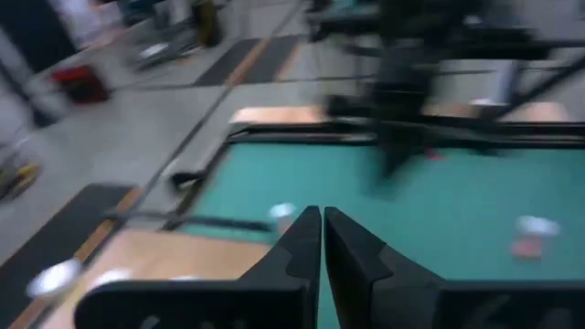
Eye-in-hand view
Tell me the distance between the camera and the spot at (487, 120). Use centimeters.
approx. 55 cm
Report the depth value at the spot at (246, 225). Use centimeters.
approx. 52 cm
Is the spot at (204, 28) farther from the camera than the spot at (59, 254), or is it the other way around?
the spot at (204, 28)
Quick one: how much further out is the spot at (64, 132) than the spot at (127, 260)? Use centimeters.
approx. 257 cm
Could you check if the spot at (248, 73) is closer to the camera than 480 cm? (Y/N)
Y
